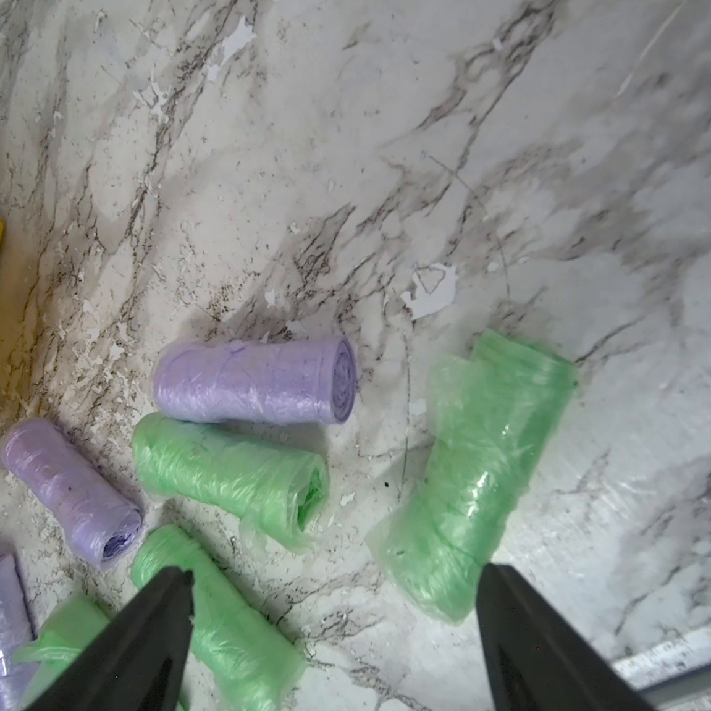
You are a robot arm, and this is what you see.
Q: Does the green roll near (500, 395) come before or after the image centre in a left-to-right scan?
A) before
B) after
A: B
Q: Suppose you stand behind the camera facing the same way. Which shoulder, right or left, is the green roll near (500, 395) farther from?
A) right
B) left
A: B
